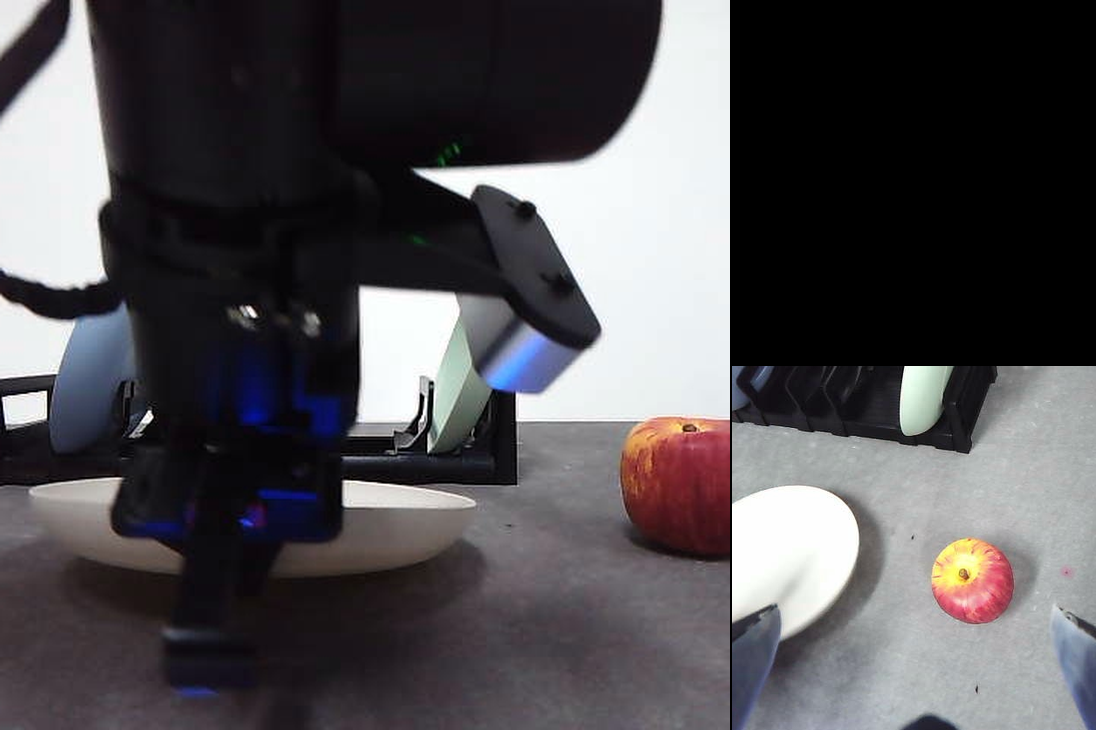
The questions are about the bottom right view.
Along its own axes, the gripper should go toward the rack seen at <866, 410> by 7.4 cm to the left and 4.4 cm up.
Of the two candidates, the apple seen at <972, 580> and the plate seen at <770, 554>, the one nearest the TCP is the apple.
The gripper's remaining advance to be level with the rack seen at <866, 410> is 42.3 cm.
